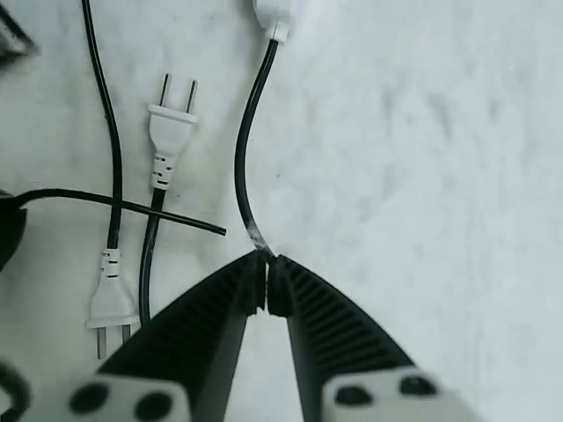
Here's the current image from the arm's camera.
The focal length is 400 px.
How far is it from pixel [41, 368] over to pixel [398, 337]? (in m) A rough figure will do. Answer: 0.18
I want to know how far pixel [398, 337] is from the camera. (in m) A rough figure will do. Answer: 0.20
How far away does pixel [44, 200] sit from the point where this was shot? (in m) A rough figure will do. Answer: 0.20
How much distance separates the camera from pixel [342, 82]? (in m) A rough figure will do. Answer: 0.19
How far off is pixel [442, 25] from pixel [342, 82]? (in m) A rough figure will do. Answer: 0.05
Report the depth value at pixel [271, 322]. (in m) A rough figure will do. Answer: 0.20
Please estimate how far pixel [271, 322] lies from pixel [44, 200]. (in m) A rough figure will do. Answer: 0.13
